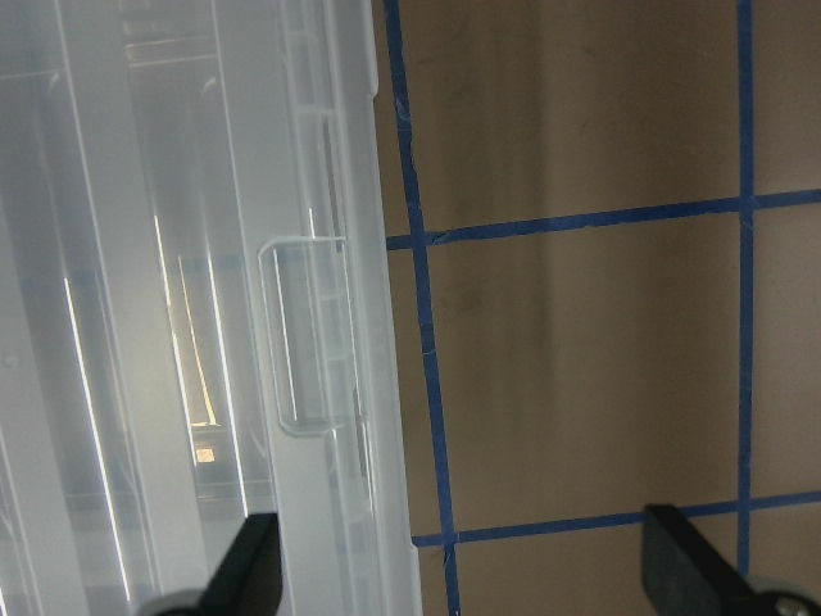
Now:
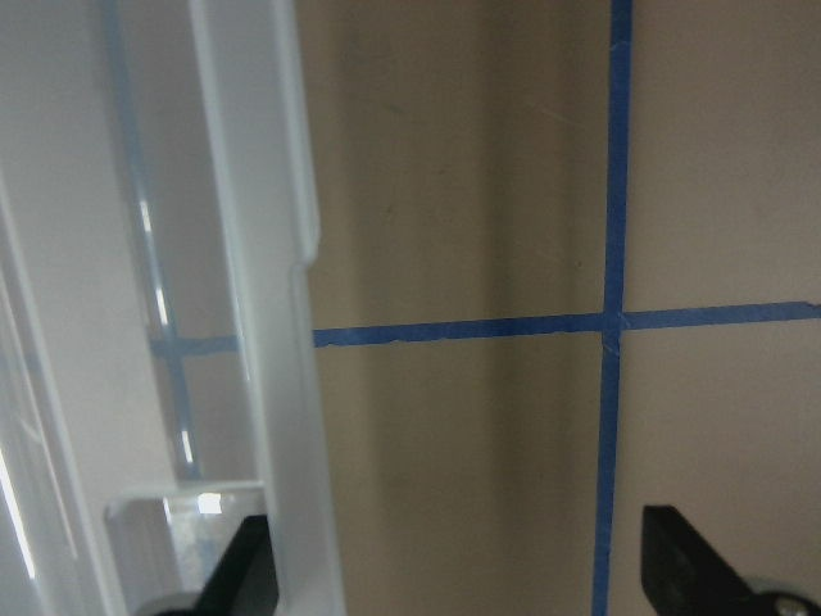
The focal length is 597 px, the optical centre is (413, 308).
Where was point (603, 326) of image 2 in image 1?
[740, 207]
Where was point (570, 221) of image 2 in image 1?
[713, 127]
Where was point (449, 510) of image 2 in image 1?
[626, 364]
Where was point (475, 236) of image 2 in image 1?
[645, 142]
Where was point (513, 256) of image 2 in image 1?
[673, 155]
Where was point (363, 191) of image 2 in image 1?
[565, 112]
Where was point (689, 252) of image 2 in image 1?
[799, 147]
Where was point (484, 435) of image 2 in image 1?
[652, 300]
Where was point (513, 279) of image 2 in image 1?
[673, 173]
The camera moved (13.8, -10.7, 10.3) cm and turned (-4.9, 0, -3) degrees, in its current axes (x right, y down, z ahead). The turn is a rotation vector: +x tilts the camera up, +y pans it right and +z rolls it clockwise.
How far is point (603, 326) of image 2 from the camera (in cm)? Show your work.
In image 1: (740, 207)
Lens distortion: small
Without the rotation = (740, 207) rotated by (4.9, 0, 3) degrees = (752, 171)
Disparity in y = 171 - 326 = -155 px
Pixels from centre = 171 - 308 = -137 px
Depth = (focal length · move down - pixels from centre · move ahead) / disparity = (597 · (-10.7) - (-137) · 10.3) / (-155) = (-6387.9 - (-1411.1)) / (-155) = -4976.8 / (-155) = 32.1 cm
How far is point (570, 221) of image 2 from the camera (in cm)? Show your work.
In image 1: (713, 127)
Lens distortion: small
Without the rotation = (713, 127) rotated by (4.9, 0, 3) degrees = (732, 86)
Disparity in x = 732 - 570 = 162 px
Pixels from centre = 732 - 413 = 319 px
Depth = (focal length · move right - pixels from centre · move ahead) / disparity = (597 · 13.8 - 319 · 10.3) / 162 = (8238.6 - 3285.7) / 162 = 4952.9 / 162 = 30.6 cm
